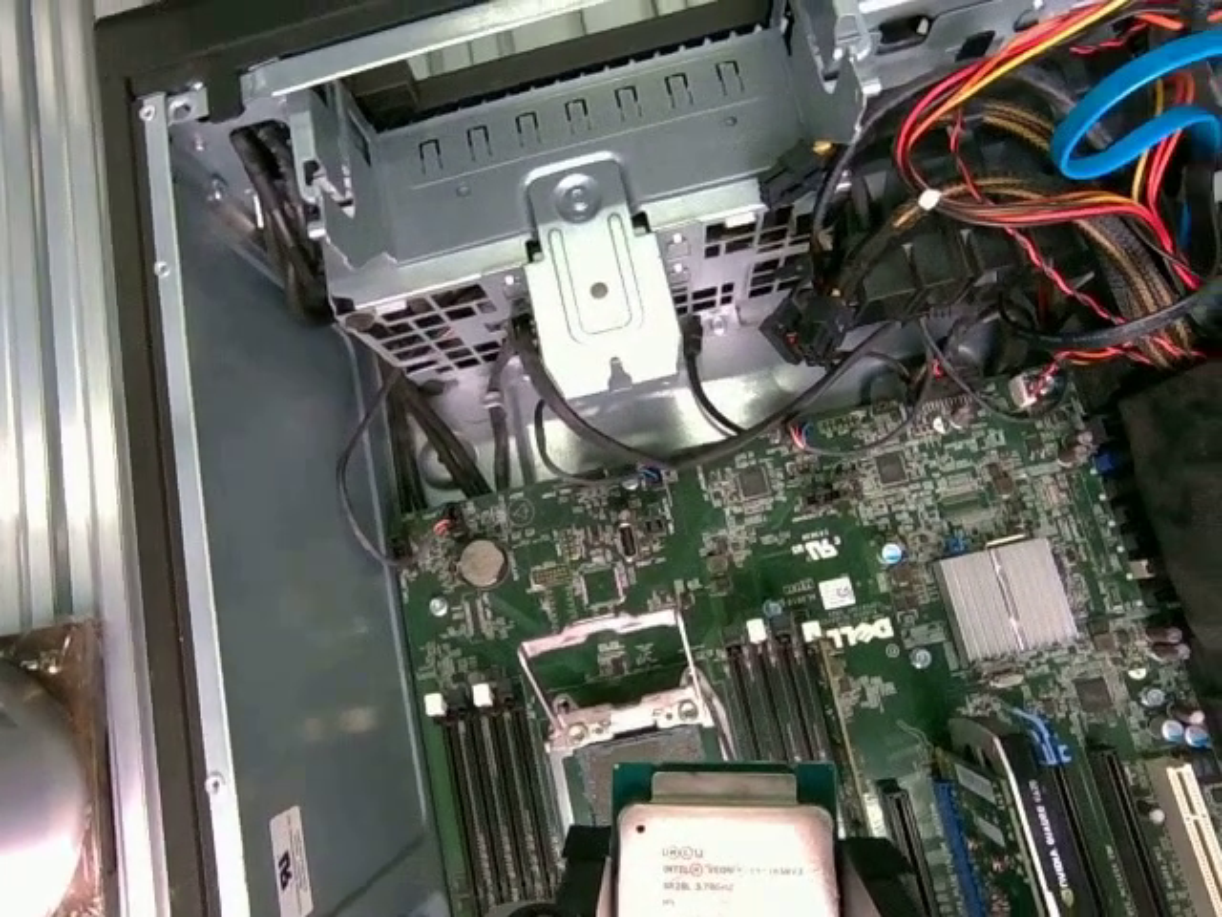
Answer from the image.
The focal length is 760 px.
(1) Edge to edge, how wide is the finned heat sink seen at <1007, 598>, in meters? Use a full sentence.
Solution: The real-world width of the finned heat sink seen at <1007, 598> is close to 0.046 meters.
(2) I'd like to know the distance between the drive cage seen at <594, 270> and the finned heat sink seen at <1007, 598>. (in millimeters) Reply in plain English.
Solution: Straight-line distance, the drive cage seen at <594, 270> to the finned heat sink seen at <1007, 598>: 207 millimeters.
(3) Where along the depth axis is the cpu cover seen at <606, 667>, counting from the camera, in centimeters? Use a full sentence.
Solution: The estimated depth of the cpu cover seen at <606, 667> from the camera is 32.1 centimeters.
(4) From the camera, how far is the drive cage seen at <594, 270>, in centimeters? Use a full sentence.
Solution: From the lens, the drive cage seen at <594, 270> is about 26.4 centimeters away.
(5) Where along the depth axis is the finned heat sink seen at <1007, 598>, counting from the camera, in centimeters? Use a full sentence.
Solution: The distance between the lens and the finned heat sink seen at <1007, 598> is 29.9 centimeters.
